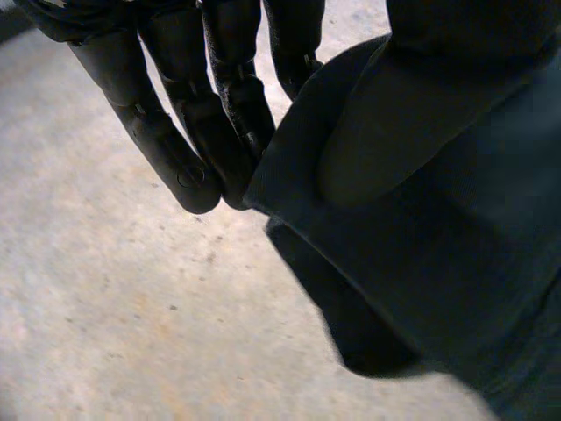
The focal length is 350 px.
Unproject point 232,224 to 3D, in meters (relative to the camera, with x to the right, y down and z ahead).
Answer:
(-0.091, 0.022, 0.645)

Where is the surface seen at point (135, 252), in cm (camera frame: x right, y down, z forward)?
(-27.2, 7.2, 64.1)

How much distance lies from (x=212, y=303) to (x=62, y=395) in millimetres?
266

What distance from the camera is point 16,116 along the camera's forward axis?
0.88m

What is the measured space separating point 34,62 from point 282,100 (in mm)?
787

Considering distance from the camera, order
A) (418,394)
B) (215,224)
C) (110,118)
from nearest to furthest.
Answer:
(418,394) → (215,224) → (110,118)

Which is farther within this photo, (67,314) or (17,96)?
(17,96)

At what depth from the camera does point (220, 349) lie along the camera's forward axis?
0.54m

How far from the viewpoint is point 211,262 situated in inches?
24.12

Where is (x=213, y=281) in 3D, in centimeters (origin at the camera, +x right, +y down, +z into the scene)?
(-11.7, 11.9, 59.5)

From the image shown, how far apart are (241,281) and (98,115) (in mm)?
582

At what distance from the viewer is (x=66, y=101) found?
34.92 inches

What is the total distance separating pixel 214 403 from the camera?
50.2 cm

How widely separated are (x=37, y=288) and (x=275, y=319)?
447 mm

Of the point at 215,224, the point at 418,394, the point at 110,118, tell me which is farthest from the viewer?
the point at 110,118

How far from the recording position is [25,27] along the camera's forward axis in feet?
3.54

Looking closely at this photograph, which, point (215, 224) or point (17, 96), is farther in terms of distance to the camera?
point (17, 96)

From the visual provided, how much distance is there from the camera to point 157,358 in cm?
54.3

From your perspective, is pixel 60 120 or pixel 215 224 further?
pixel 60 120

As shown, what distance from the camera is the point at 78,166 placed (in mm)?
768

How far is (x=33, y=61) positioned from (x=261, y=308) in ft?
3.35

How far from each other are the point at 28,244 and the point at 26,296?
113 millimetres

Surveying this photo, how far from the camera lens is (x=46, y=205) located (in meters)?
0.72
